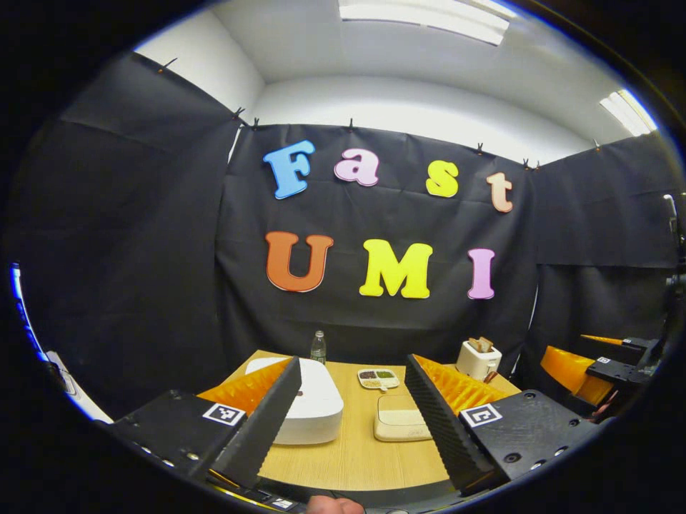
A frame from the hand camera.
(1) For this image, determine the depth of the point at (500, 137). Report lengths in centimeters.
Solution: 106.7 cm.
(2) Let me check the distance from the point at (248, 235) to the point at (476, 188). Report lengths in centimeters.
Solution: Estimated: 116.7 cm.
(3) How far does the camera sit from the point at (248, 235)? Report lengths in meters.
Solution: Around 0.998 m.
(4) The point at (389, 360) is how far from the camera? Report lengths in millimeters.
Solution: Its depth is about 972 mm.
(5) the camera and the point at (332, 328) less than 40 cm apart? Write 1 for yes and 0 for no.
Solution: 0
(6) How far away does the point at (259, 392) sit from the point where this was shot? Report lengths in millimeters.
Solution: Close to 94 mm.
